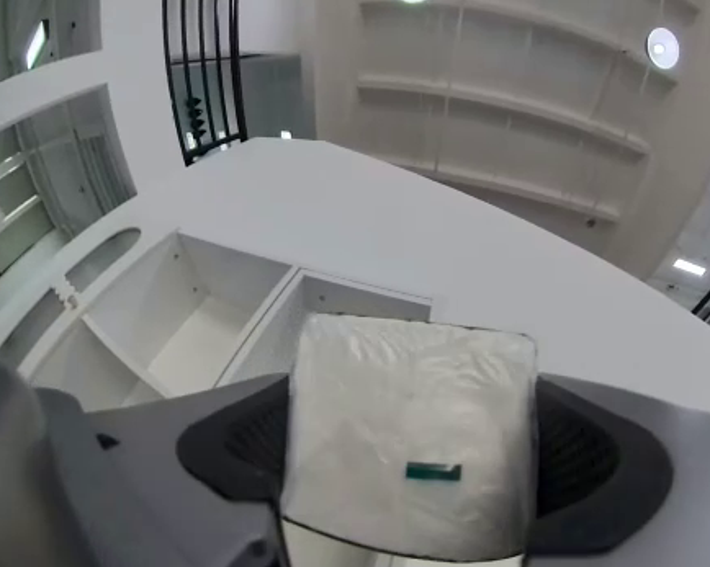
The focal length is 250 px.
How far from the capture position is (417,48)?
2.797 metres

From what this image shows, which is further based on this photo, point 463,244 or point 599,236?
point 599,236

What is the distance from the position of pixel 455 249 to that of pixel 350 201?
1.884 ft

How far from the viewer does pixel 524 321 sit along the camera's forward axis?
25.47 inches

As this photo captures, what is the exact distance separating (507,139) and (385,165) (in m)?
3.254

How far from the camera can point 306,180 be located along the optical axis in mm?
1396

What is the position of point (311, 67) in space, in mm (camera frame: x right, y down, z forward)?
(-708, -2786, 2609)

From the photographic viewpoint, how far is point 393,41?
2.859 meters

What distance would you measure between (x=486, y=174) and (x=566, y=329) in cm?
421.8

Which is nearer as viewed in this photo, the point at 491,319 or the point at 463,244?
the point at 491,319

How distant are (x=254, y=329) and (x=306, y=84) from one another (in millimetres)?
3665

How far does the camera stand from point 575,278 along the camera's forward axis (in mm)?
773

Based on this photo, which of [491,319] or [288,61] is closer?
[491,319]

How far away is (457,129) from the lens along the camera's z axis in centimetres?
347.4

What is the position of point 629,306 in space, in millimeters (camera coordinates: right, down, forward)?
(1102, 132, 639)

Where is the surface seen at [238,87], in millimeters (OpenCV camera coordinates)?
(-1202, -1792, 1902)

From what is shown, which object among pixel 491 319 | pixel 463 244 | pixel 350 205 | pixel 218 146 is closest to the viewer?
pixel 491 319

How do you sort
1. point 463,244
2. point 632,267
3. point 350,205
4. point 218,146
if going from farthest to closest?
point 632,267 → point 218,146 → point 350,205 → point 463,244

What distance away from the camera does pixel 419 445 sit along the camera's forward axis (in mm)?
71

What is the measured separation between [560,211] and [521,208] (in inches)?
32.82

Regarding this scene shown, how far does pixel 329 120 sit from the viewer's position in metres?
3.370

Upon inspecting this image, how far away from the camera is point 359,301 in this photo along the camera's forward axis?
0.486 m

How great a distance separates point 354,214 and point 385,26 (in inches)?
160.79
